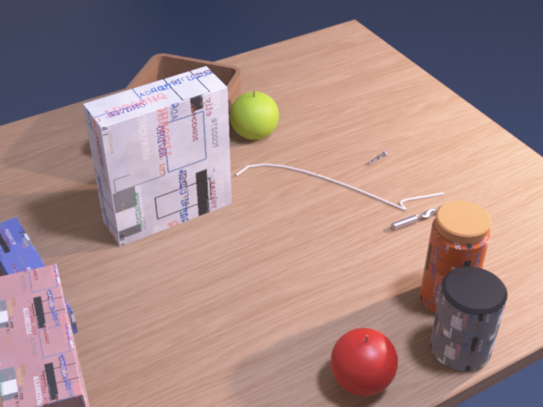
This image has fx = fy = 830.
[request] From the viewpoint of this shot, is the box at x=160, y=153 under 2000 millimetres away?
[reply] Yes.
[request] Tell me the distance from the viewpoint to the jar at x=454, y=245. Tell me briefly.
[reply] Estimated at 966 millimetres.
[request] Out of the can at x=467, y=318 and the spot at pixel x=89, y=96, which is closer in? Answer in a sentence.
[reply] That would be the can at x=467, y=318.
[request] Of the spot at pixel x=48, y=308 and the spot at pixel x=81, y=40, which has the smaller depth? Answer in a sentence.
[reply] It's the spot at pixel x=48, y=308.
